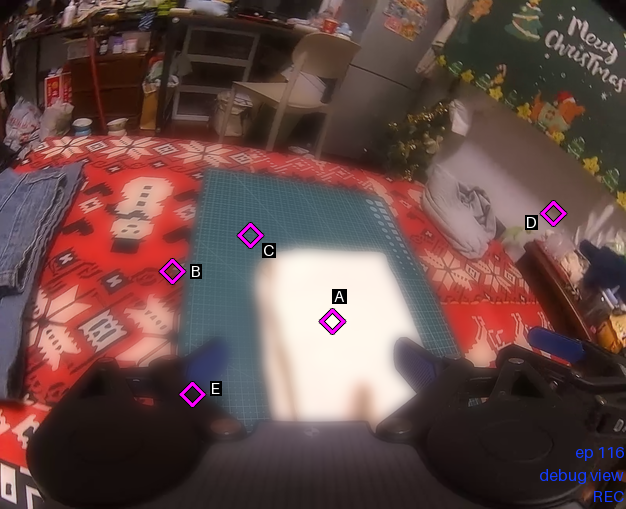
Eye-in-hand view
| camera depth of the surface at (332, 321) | 22.2 centimeters |
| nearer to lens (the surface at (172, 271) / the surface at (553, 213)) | the surface at (172, 271) |
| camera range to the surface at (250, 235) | 32.2 centimeters |
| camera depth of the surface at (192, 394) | 7.1 centimeters |
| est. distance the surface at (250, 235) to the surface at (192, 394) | 26.5 centimeters |
